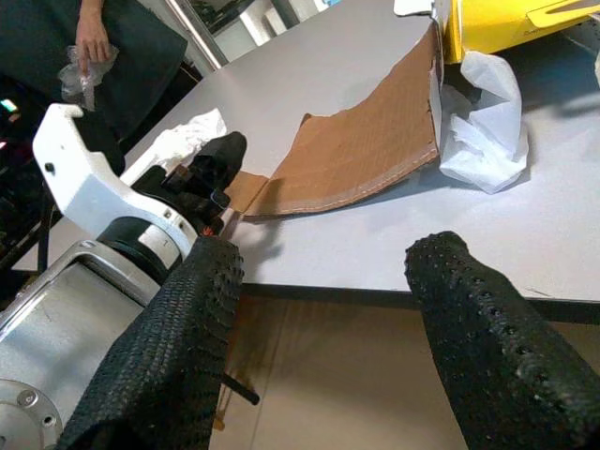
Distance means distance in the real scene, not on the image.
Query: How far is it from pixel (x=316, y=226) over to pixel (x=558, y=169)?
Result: Approx. 137 mm.
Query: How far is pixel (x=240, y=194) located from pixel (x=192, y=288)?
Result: Approx. 257 mm.
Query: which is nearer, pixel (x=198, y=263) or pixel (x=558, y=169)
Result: Pixel (x=198, y=263).
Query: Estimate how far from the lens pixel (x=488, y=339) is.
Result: Approx. 64 mm.
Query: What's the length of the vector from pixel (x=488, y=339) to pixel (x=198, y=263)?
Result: Approx. 58 mm.
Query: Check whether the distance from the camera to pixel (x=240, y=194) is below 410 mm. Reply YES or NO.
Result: YES.
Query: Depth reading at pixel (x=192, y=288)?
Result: Approx. 73 mm.
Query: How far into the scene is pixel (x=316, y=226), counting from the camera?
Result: Approx. 252 mm.
